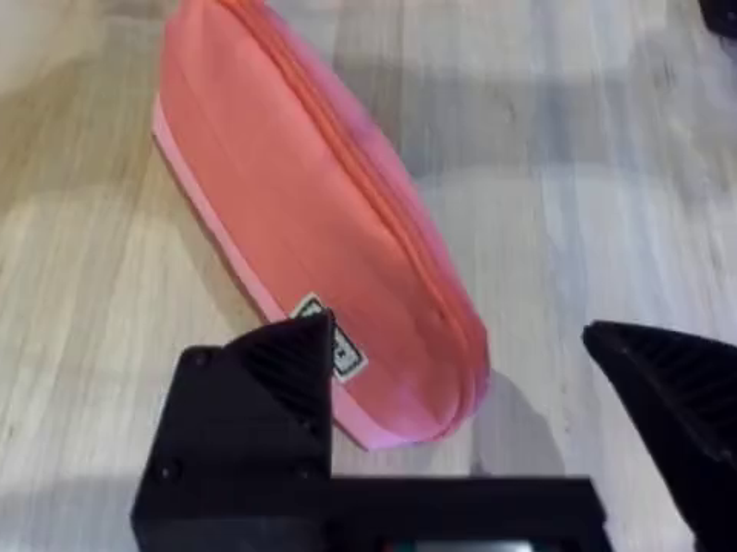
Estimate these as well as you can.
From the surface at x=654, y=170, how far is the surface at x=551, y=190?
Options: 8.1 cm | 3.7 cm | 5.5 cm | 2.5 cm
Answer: 8.1 cm
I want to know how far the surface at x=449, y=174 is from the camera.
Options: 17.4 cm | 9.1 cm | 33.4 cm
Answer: 33.4 cm
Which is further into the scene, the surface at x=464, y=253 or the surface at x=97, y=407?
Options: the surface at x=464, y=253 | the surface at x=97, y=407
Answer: the surface at x=464, y=253
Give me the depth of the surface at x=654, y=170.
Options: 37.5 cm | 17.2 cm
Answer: 37.5 cm
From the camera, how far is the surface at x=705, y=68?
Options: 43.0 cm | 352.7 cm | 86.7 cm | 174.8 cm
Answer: 43.0 cm
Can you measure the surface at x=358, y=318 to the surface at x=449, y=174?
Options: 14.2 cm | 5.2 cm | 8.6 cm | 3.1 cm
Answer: 14.2 cm
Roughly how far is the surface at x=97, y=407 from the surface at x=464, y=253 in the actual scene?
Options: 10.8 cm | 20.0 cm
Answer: 20.0 cm
